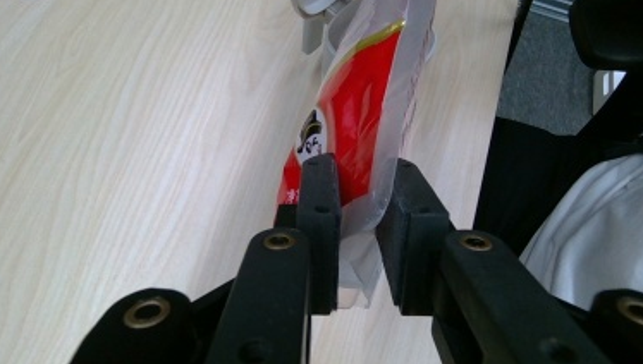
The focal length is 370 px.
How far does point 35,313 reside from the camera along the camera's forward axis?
31.2 cm

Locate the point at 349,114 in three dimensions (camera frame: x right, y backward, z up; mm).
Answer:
(9, -114, 21)

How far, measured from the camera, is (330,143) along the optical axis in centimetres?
12.7

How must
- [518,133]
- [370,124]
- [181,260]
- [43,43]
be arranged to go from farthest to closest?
[518,133]
[43,43]
[181,260]
[370,124]

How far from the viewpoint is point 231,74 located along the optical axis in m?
0.38

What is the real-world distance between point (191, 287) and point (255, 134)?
0.15 meters

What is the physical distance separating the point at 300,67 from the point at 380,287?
23.2 centimetres

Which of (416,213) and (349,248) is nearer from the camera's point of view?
(416,213)

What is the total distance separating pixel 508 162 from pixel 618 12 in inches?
6.93

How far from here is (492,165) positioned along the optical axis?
0.44m

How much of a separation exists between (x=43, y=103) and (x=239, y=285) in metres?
0.41

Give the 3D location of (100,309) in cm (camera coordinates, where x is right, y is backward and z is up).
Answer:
(-18.5, -31.4, -10.7)

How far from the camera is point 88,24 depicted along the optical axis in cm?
39.8

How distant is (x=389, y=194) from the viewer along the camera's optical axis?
9.8 centimetres

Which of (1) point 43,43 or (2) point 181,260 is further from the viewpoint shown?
(1) point 43,43

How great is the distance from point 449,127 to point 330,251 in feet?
1.05

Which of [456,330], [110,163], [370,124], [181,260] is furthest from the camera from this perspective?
[110,163]

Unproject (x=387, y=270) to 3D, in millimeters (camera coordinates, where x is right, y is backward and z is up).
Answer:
(17, -97, -23)

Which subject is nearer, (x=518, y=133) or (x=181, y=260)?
(x=181, y=260)

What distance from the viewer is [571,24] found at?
14.13 inches

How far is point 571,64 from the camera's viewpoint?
44.60 inches

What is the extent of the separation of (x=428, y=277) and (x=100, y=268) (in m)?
0.33

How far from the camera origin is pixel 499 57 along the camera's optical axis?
1.303 ft
